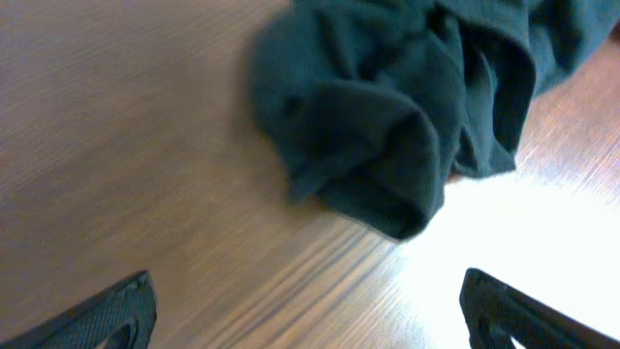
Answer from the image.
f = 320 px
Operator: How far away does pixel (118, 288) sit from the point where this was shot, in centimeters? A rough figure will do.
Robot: 8
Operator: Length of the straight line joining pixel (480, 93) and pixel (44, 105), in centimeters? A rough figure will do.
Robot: 28
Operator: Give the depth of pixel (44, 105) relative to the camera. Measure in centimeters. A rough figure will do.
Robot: 19
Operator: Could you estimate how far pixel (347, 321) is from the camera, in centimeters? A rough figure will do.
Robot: 19
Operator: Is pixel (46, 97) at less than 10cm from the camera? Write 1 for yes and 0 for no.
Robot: 0
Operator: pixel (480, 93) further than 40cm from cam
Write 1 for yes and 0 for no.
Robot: 0
